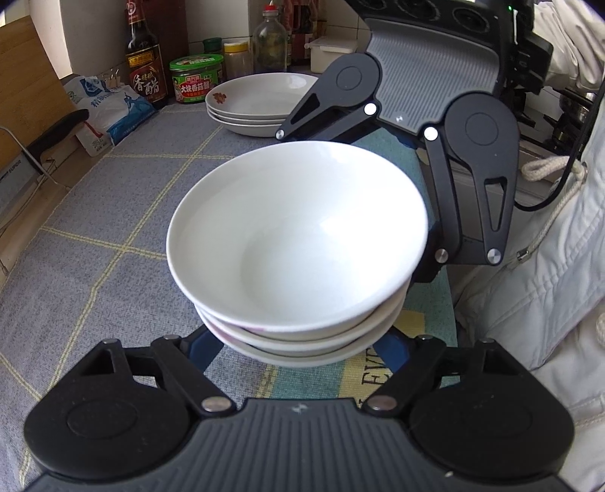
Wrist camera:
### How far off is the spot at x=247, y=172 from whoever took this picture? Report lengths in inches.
Depth: 5.7 inches.

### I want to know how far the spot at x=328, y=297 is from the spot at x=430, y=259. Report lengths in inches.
About 2.2 inches.

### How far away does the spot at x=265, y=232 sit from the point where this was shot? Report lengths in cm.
It's about 15.3 centimeters away.

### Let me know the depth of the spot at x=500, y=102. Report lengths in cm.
Somewhere near 9.7 centimeters.

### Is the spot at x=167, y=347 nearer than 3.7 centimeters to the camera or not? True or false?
false

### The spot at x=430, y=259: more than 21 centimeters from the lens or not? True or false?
false

